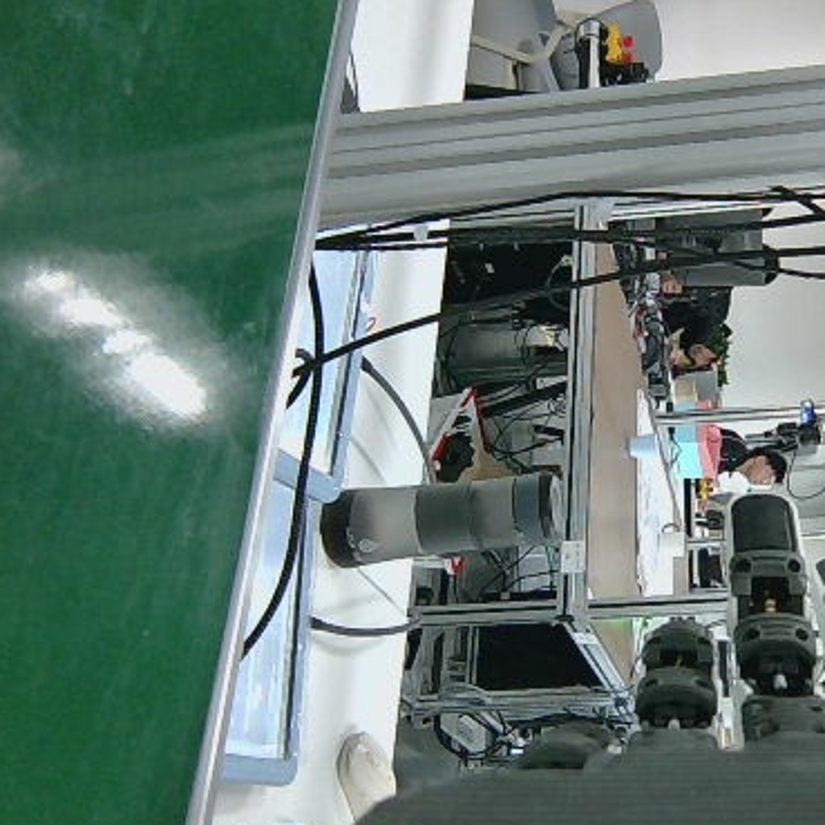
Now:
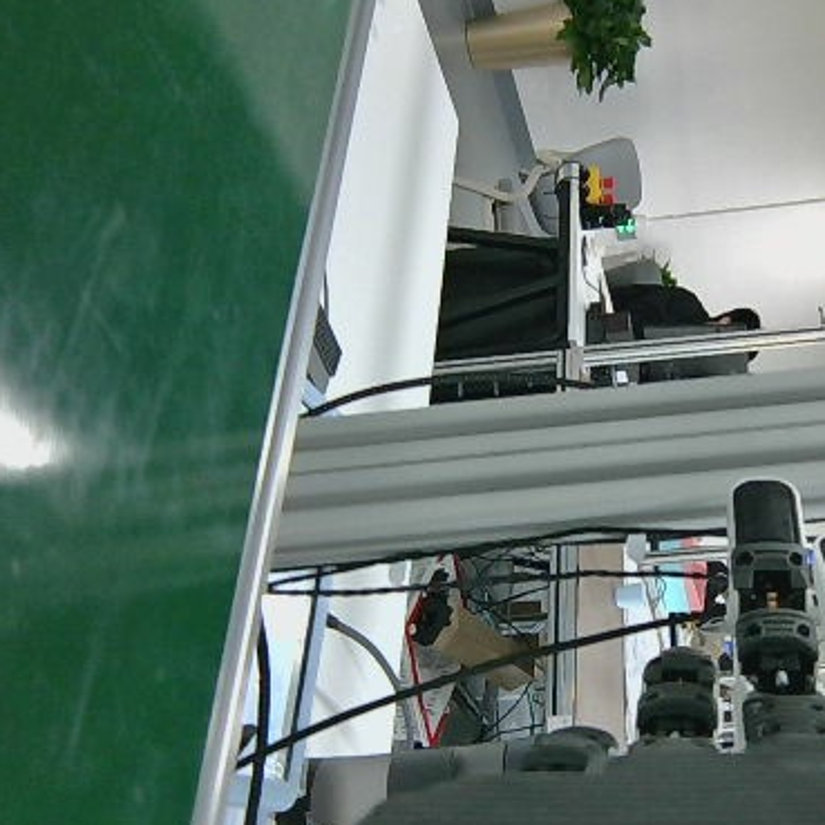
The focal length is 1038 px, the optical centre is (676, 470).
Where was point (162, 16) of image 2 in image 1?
out of view
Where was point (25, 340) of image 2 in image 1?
out of view
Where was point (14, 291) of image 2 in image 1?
out of view
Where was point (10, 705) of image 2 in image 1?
[201, 100]
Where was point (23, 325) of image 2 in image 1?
out of view
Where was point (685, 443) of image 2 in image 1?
[643, 125]
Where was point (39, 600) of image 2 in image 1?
[212, 52]
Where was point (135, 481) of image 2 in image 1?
[257, 18]
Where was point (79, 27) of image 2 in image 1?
out of view
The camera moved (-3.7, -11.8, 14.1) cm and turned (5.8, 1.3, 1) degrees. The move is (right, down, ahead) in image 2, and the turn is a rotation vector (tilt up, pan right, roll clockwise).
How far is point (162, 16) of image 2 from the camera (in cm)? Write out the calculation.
Match in image 1: out of view, so can't triangulate
Depth by eye: about 25.3 cm
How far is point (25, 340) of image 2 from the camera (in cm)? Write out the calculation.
Match in image 1: out of view, so can't triangulate
Depth by eye: about 19.2 cm
